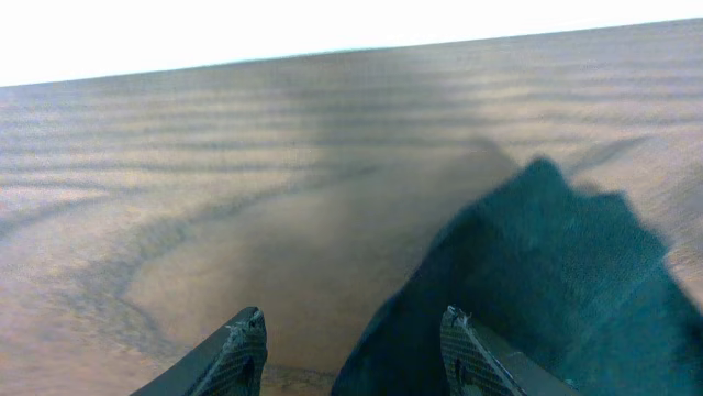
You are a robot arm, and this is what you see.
how far is the black fabric at 545,257 off the gripper centerline, left or right?
1) right: 66 millimetres
2) left: 66 millimetres
1
Along the direction of approach, how far does the black fabric at 545,257 lie ahead of the tips?
1) 29 millimetres
2) 52 millimetres
1
